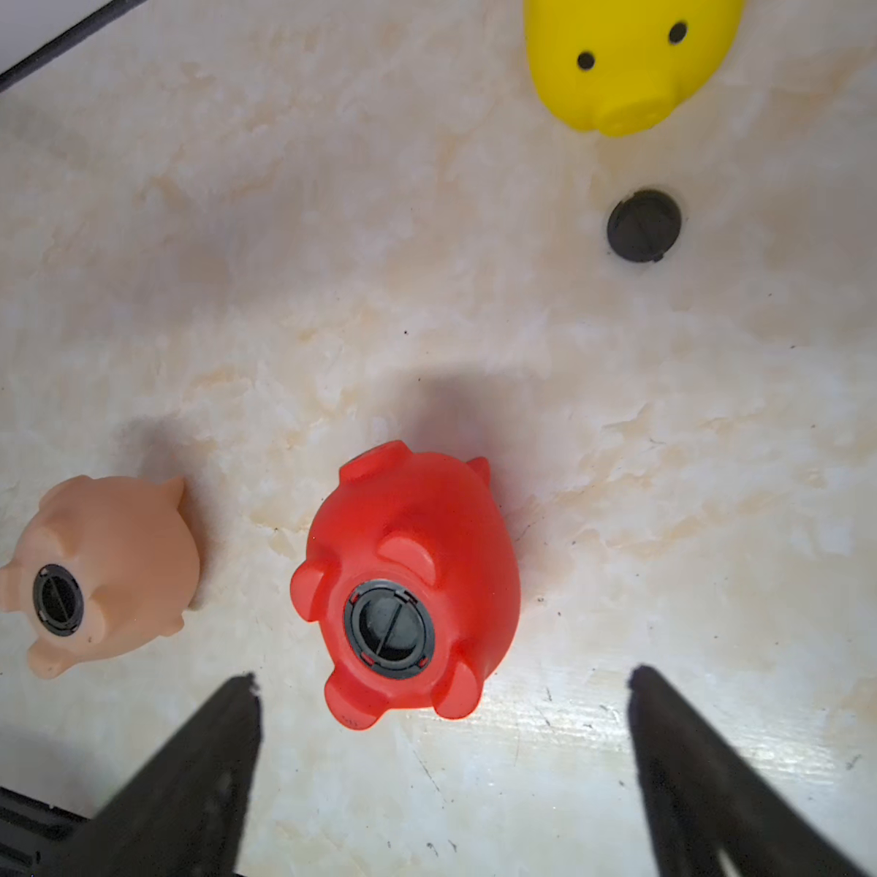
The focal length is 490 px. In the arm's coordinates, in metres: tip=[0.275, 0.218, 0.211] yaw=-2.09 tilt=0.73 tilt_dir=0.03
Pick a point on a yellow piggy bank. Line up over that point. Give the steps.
Yellow piggy bank: at (617, 59)
Going straight down, the gripper lands at: (593, 571)
Gap right in the picture ~ 0.030 m
Gap up in the picture ~ 0.213 m
Picture right, in the arm's axes = (cos(yaw), sin(yaw)) = (cos(-2.09), sin(-2.09)) = (-0.496, -0.868)
Picture up, in the arm's axes = (-sin(yaw), cos(yaw)) = (0.868, -0.496)
Move = gap right * picture right + gap up * picture up = 0.030 * (-0.496, -0.868) + 0.213 * (0.868, -0.496) = (0.170, -0.132) m
Goal = tip + move = (0.275, 0.218) + (0.170, -0.132) = (0.445, 0.086) m
Length of the move = sqrt(0.170**2 + (-0.132)**2) = 0.215 m
Lined up to begin with (within 0.02 m)? 0.215 >= 0.02, so no
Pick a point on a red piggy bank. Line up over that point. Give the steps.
Red piggy bank: at (408, 574)
Going straight down, the gripper lands at: (593, 571)
Gap right in the picture ~ -0.060 m
Gap up in the picture ~ 0.007 m
Picture right, in the arm's axes = (cos(yaw), sin(yaw)) = (cos(-2.09), sin(-2.09)) = (-0.496, -0.868)
Picture up, in the arm's axes = (-sin(yaw), cos(yaw)) = (0.868, -0.496)
Move = gap right * picture right + gap up * picture up = -0.060 * (-0.496, -0.868) + 0.007 * (0.868, -0.496) = (0.036, 0.049) m
Goal = tip + move = (0.275, 0.218) + (0.036, 0.049) = (0.311, 0.267) m
Length of the move = sqrt(0.036**2 + 0.049**2) = 0.061 m
Lined up to begin with (within 0.02 m)? 0.061 >= 0.02, so no
